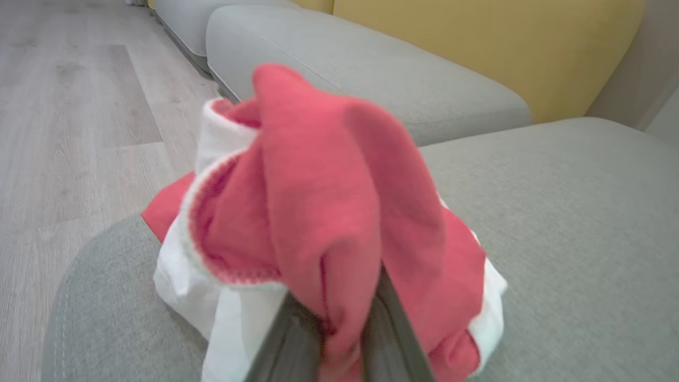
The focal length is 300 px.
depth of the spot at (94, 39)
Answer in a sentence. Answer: The camera is separated from the spot at (94, 39) by 175.7 cm.
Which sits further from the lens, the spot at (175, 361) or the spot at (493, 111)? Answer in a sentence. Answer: Between the spot at (493, 111) and the spot at (175, 361), the object deeper in the scene is the spot at (493, 111).
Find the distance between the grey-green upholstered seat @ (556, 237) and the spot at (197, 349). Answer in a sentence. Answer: The distance from the grey-green upholstered seat @ (556, 237) to the spot at (197, 349) is 29.9 cm.
